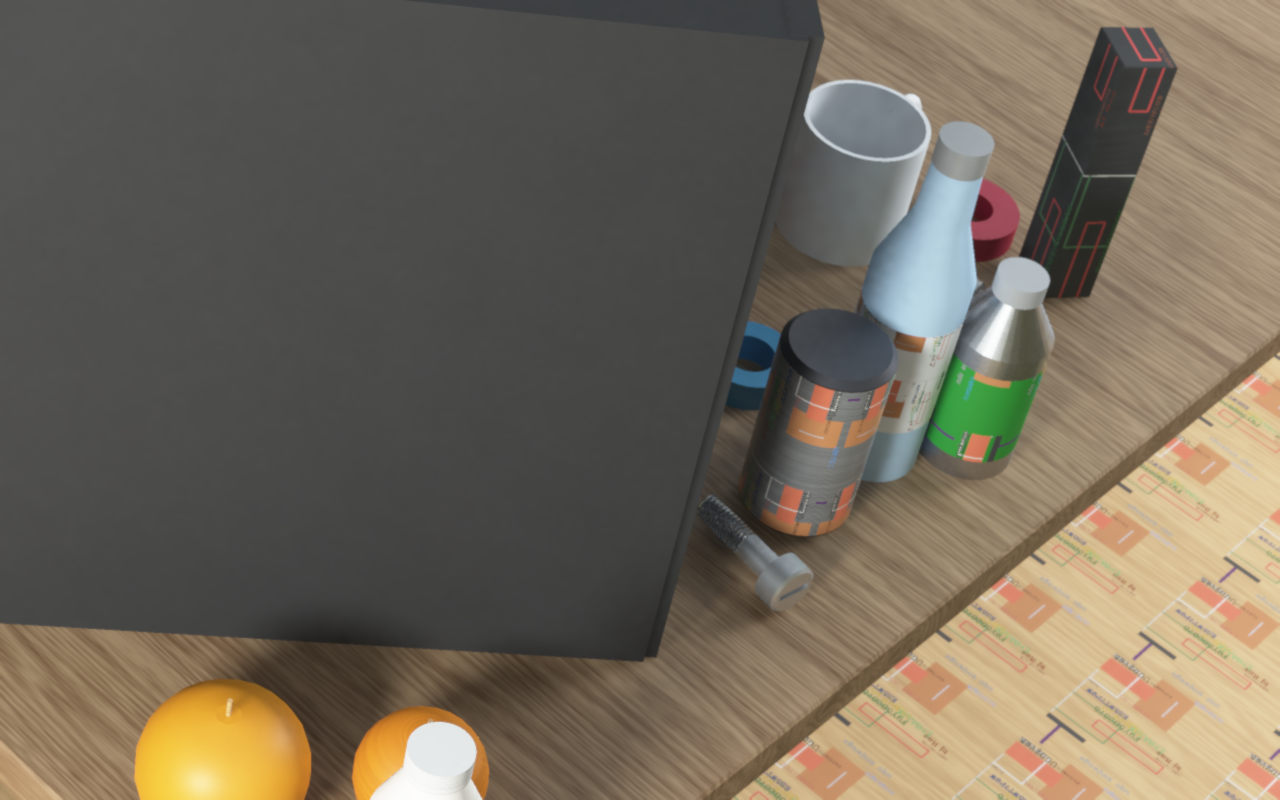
Prompt: Would the bottle at (992, 375) be more than 2 m from the camera in this shot?
Response: No.

Prompt: Would the mug at (847, 186) be more than 0.75 m from the camera in this shot?
Response: Yes.

Prompt: Would point (1217, 607) be more than 1 m from the camera in this shot?
Response: Yes.

